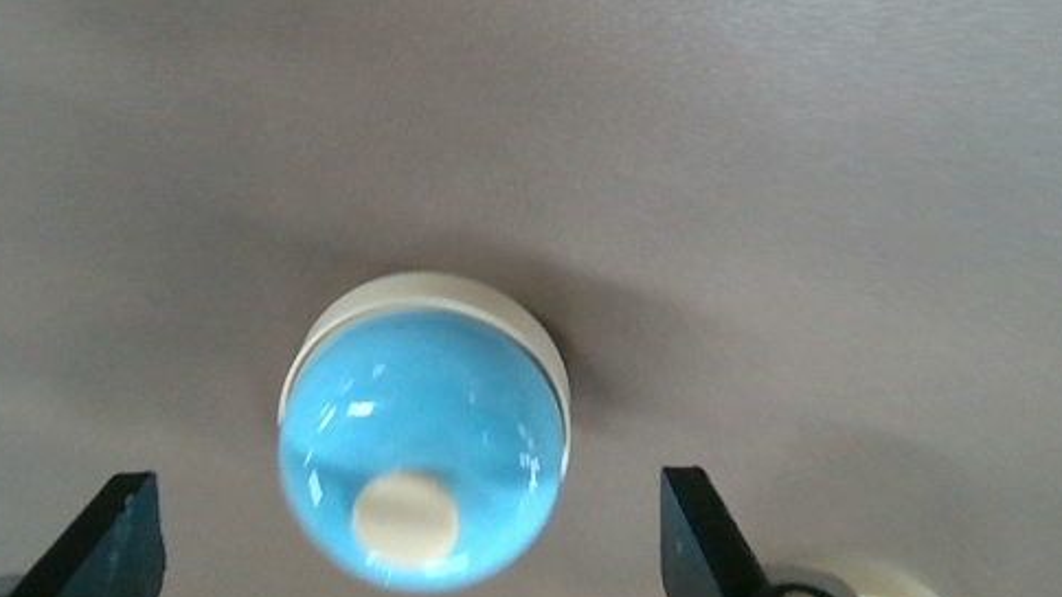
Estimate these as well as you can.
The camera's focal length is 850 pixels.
**Question:** how wide is the white button at pixel [409, 512], more than 30 mm?
**Answer:** Nope

